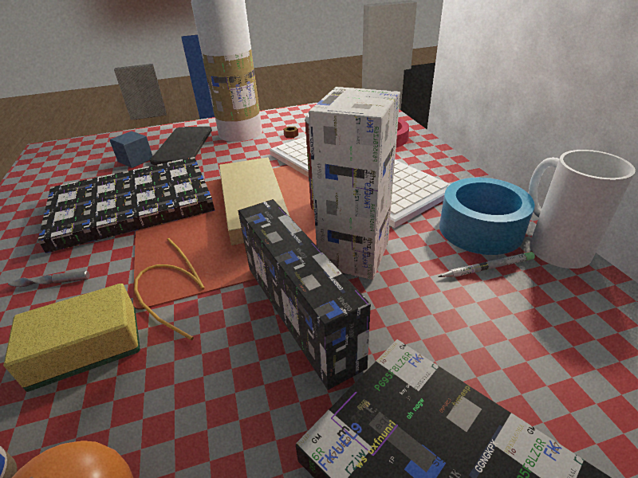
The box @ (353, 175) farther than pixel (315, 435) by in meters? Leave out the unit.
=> 0.090
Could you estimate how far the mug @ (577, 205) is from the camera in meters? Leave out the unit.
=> 0.406
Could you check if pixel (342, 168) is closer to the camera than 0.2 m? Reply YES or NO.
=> NO.
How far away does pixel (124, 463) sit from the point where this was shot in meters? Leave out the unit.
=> 0.261
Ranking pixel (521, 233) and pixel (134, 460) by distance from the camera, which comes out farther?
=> pixel (521, 233)
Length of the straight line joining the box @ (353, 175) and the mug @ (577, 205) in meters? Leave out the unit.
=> 0.235
